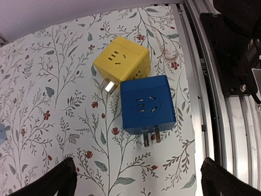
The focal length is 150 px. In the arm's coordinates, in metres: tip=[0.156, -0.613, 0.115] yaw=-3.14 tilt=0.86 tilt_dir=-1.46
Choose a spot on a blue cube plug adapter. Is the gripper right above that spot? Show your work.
Blue cube plug adapter: pixel (147, 104)
Spot straight below the gripper: (148, 161)
Gap right in the image ~ 0.003 m
Gap up in the image ~ 0.065 m
Image right, in the arm's axes = (cos(yaw), sin(yaw)) = (cos(-3.14), sin(-3.14)) = (-1.000, -0.002)
Image up, in the arm's axes = (-sin(yaw), cos(yaw)) = (0.002, -1.000)
Move = gap right * image right + gap up * image up = 0.003 * (-1.000, -0.002) + 0.065 * (0.002, -1.000) = (-0.003, -0.065) m
New position = tip + move = (0.156, -0.613) + (-0.003, -0.065) = (0.153, -0.678) m
Distance to move = sqrt((-0.003)**2 + (-0.065)**2) = 0.065 m
Lined up (within 0.02 m)? 0.065 >= 0.02, so no
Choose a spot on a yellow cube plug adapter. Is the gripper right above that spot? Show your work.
Yellow cube plug adapter: pixel (123, 65)
Spot straight below the gripper: (148, 161)
Gap right in the image ~ -0.027 m
Gap up in the image ~ 0.119 m
Image right, in the arm's axes = (cos(yaw), sin(yaw)) = (cos(-3.14), sin(-3.14)) = (-1.000, -0.002)
Image up, in the arm's axes = (-sin(yaw), cos(yaw)) = (0.002, -1.000)
Move = gap right * image right + gap up * image up = -0.027 * (-1.000, -0.002) + 0.119 * (0.002, -1.000) = (0.027, -0.119) m
New position = tip + move = (0.156, -0.613) + (0.027, -0.119) = (0.183, -0.732) m
Distance to move = sqrt(0.027**2 + (-0.119)**2) = 0.122 m
Lined up (within 0.02 m)? 0.122 >= 0.02, so no
